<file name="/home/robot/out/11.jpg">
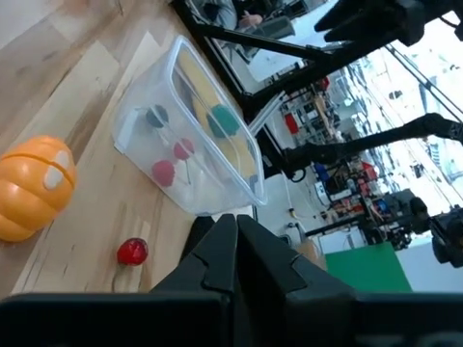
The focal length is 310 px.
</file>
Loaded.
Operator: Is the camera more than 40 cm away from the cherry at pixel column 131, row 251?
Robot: nope
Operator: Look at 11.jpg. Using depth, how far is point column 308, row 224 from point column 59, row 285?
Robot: 399.7 cm
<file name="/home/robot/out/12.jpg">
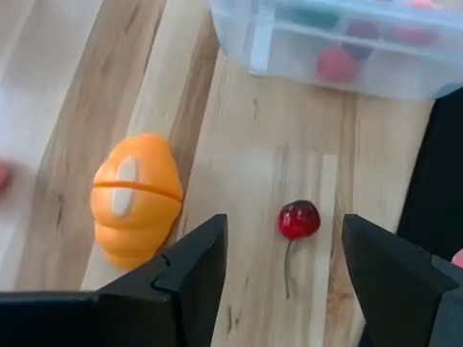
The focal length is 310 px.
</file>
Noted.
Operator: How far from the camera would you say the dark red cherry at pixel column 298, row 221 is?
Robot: 16.3 cm
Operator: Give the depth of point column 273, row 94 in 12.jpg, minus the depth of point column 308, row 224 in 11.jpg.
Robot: -378.9 cm
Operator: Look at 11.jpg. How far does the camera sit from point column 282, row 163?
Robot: 89.8 cm
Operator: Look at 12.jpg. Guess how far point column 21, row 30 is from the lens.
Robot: 22.2 cm
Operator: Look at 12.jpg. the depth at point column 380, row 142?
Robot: 19.3 cm
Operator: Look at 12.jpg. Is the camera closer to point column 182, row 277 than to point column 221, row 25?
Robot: yep
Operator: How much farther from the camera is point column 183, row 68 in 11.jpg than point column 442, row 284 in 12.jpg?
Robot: 27.7 cm
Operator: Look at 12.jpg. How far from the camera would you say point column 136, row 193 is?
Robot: 15.4 cm
